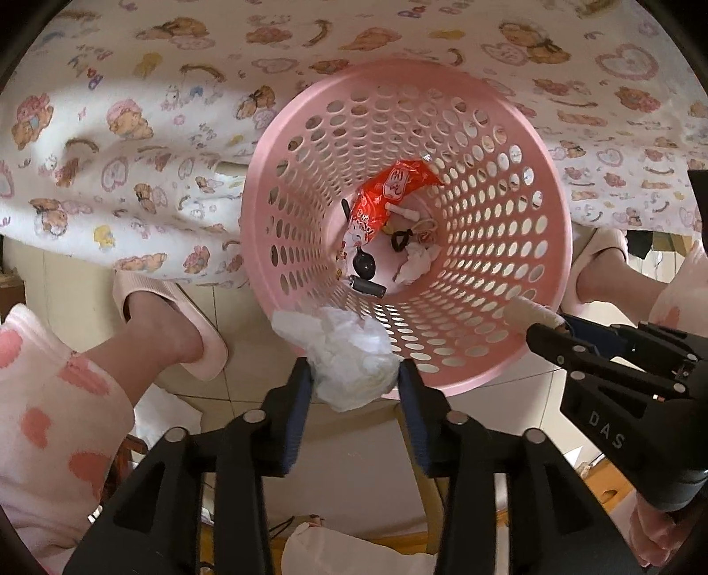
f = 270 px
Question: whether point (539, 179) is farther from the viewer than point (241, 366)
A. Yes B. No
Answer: B

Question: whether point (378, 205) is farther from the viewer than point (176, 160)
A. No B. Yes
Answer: B

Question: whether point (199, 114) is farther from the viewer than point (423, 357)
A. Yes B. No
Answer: B

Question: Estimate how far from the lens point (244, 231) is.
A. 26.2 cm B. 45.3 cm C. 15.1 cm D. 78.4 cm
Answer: C

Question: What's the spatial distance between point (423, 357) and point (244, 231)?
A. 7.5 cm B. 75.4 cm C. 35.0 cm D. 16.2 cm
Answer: D

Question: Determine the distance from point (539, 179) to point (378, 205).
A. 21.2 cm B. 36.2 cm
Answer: A

